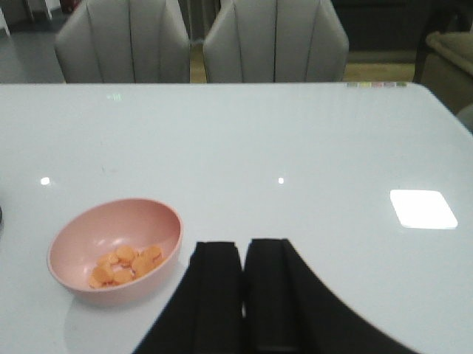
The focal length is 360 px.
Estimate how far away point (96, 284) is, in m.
0.38
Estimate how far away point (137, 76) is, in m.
1.42
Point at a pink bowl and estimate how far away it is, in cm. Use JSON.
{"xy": [137, 223], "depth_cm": 43.0}
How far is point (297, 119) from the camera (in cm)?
72.7
